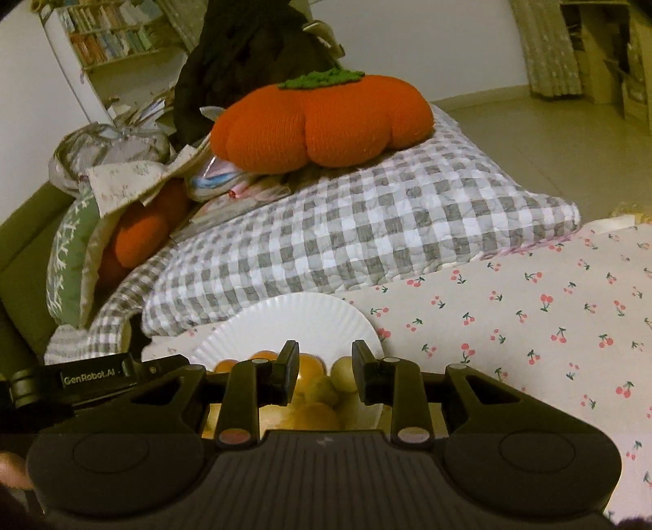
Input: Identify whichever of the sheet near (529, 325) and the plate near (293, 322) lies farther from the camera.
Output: The plate.
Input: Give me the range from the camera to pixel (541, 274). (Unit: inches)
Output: 9.0 inches.
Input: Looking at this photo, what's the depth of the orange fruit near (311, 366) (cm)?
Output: 22.6 centimetres.
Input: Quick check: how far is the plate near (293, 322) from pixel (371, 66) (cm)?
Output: 207.2 centimetres.
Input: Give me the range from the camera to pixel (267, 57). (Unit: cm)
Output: 80.9 centimetres.
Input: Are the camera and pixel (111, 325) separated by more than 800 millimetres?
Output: Nope.
